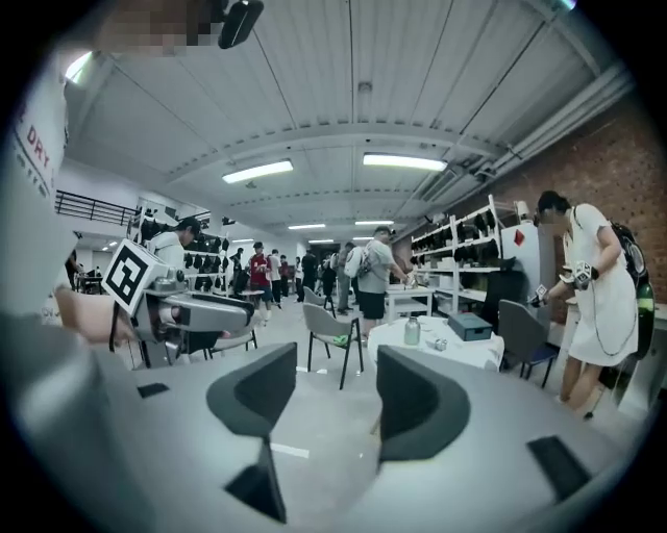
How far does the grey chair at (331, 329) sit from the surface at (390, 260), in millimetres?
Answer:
Looks like 1069 millimetres.
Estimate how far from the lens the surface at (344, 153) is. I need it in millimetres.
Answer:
Around 2151 millimetres.
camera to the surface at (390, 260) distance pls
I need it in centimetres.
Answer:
The surface at (390, 260) sits about 179.9 centimetres away.
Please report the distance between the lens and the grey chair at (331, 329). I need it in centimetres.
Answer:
That's 120.0 centimetres.
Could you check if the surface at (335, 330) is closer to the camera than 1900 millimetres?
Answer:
yes
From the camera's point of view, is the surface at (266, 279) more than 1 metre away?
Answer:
yes
